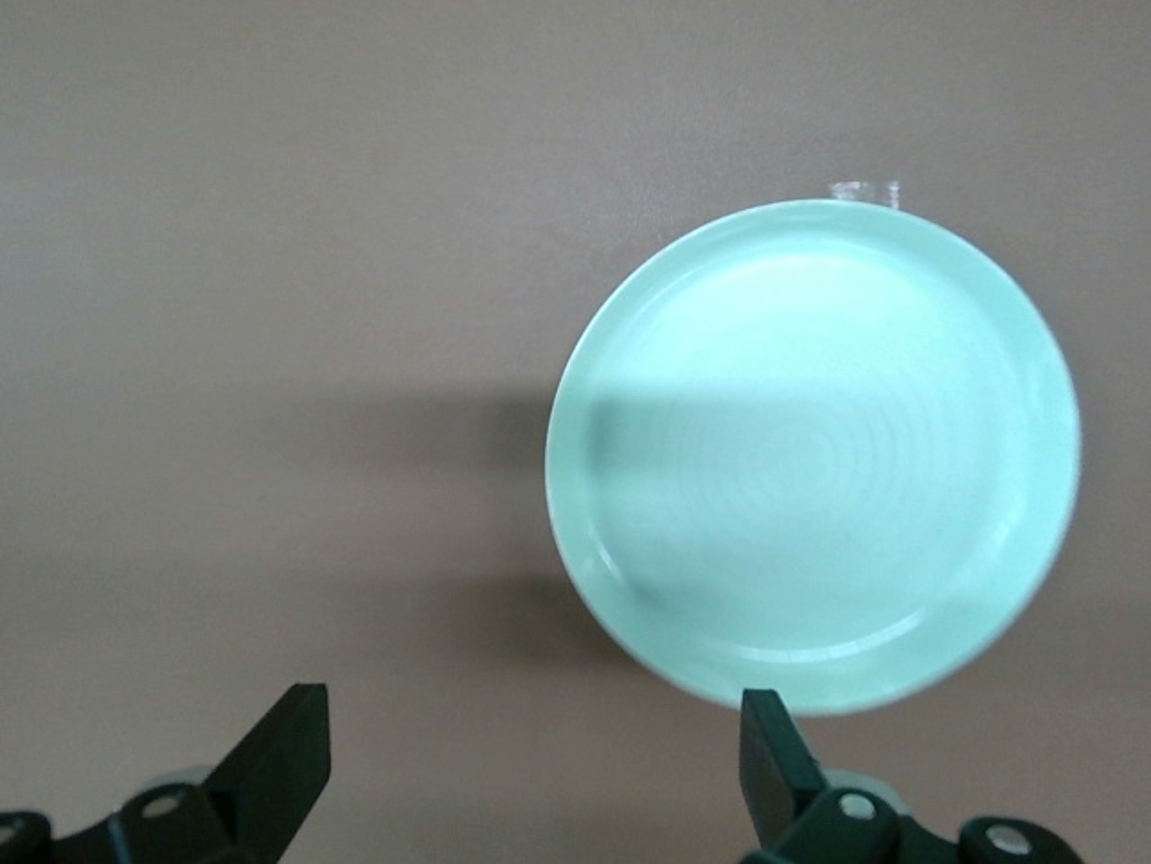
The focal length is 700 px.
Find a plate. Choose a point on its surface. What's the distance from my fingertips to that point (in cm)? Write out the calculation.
Where the fingertips would meet: at (537, 703), depth ≈ 16.4 cm
Plate: at (813, 459), depth ≈ 26.9 cm
Forward = object depth - fingertip depth = 26.9 - 16.4 = 10.5 cm
Right of the fingertips ≈ 10.0 cm
Down from the fingertips ≈ -5.4 cm
Distance = √(forward² + right² + down²) = √(10.5² + 10.0² + (-5.4)²) = 15.5 cm
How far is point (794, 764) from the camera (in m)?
0.117
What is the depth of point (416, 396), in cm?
27.7
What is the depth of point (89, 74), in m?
0.261
